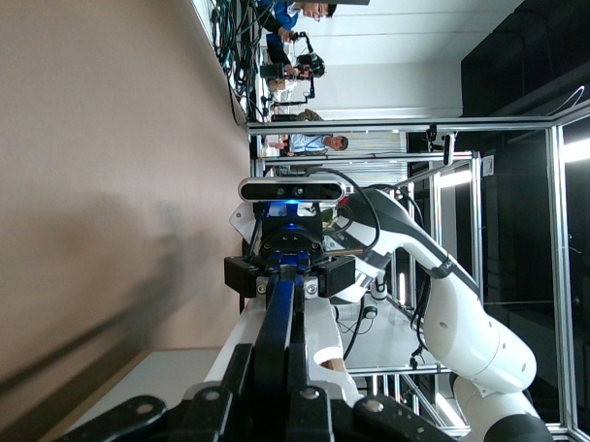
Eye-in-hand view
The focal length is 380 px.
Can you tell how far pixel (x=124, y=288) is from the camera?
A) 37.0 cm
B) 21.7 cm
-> A)
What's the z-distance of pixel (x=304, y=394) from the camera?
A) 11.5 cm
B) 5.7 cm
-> A)
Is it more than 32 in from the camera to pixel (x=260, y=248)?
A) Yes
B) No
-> B)
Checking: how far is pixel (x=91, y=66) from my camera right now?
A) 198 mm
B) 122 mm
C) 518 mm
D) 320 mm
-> D)
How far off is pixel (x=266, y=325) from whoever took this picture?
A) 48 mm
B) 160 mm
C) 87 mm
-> B)
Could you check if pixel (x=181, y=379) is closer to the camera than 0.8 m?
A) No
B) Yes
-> B)
